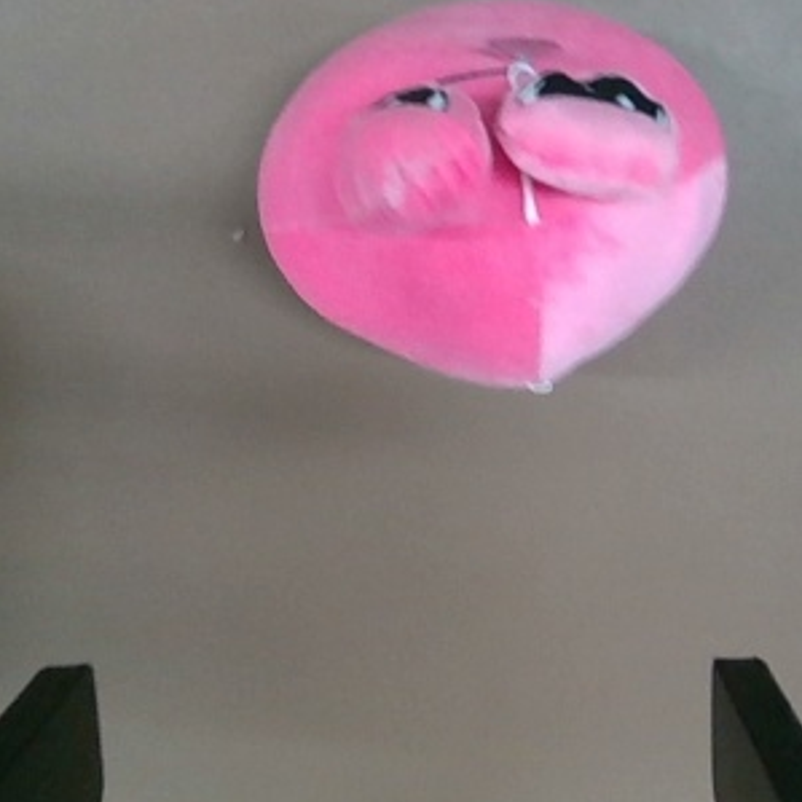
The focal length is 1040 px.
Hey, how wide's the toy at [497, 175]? 0.171 m
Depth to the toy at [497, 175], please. 0.339 m
